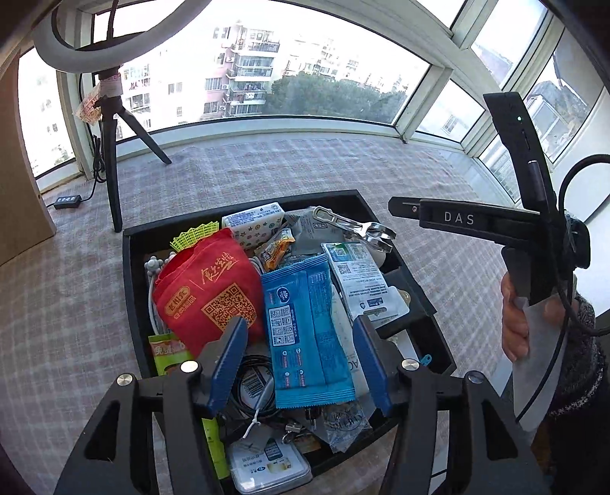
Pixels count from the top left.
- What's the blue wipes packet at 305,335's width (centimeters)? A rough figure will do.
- 5 cm
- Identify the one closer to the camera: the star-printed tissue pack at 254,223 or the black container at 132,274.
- the black container
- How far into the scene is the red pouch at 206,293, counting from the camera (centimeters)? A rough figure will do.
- 17 cm
